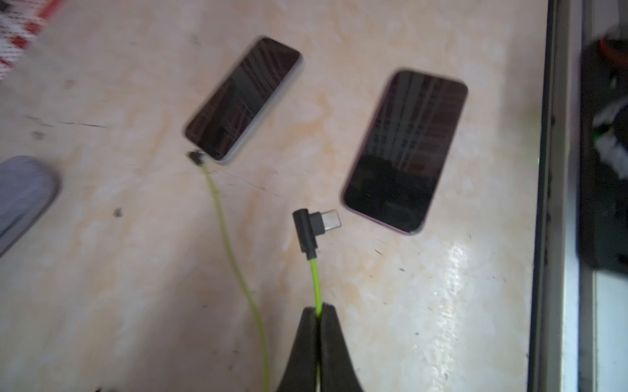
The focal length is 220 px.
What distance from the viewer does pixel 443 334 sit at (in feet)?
0.527

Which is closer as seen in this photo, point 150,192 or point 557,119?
point 557,119

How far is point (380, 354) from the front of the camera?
0.163 meters

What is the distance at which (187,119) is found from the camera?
0.256 m

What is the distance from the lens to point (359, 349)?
0.166 meters

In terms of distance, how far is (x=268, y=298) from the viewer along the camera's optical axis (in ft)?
0.611

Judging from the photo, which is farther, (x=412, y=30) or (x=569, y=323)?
(x=412, y=30)

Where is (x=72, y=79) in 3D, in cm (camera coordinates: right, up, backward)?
(-34.5, 15.0, -31.0)

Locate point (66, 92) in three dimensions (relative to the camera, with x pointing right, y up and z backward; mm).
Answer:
(-348, 131, -304)

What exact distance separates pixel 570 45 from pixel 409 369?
0.301 metres

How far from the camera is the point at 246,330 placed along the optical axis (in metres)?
0.182

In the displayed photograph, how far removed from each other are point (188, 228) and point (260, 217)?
7.4 centimetres

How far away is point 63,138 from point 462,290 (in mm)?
465

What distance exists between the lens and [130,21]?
329mm

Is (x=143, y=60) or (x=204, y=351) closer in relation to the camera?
(x=204, y=351)

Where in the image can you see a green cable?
(316, 282)

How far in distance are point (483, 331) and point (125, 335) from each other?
0.293 meters

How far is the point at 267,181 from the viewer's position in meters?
0.217
